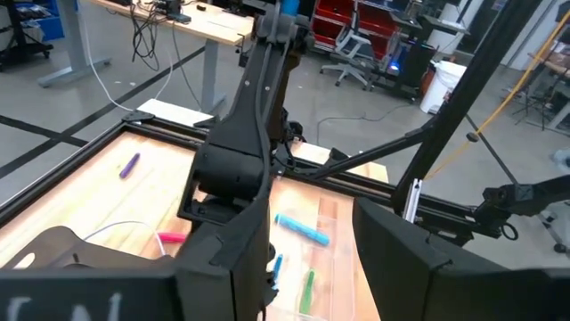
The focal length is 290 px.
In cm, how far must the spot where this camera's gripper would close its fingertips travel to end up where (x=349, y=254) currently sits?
53.3

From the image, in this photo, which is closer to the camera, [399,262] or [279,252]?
[399,262]

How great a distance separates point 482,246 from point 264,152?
2261 millimetres

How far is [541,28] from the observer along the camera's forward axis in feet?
15.799

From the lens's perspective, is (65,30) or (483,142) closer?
(65,30)

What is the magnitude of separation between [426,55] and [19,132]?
4.029 m

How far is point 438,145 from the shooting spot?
623mm

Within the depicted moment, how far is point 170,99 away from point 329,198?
7.323 ft

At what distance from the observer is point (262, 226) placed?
0.084 m

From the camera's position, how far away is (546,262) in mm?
2004

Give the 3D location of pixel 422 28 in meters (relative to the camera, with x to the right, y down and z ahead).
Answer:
(1.672, -1.665, 3.531)

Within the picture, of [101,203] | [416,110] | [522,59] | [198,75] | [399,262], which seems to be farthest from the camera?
[522,59]

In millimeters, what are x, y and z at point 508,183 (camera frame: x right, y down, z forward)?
(2185, 200, 2822)

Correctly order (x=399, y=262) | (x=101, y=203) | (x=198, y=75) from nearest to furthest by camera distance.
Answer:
(x=399, y=262) < (x=101, y=203) < (x=198, y=75)

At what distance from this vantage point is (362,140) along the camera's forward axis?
2.780 m

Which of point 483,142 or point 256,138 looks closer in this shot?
point 256,138

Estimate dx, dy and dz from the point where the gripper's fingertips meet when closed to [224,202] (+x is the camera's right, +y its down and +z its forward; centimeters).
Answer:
(-7.3, 2.1, 18.3)

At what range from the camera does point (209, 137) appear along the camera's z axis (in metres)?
0.286

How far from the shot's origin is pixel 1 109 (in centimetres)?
194.8

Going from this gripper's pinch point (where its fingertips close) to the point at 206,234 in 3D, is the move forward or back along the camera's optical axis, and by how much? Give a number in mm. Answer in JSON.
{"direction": "forward", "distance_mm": 154}

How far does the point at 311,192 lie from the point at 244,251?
0.664 meters

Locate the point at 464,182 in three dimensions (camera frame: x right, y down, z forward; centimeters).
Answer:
(163.3, 17.8, 263.7)

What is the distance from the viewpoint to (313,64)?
13.866 ft

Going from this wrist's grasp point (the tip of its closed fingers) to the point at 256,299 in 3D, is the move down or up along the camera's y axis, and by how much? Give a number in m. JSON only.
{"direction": "down", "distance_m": 0.019}

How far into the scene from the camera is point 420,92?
389.6 cm

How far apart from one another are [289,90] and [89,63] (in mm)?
1940

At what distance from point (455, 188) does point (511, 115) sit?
3.007 metres
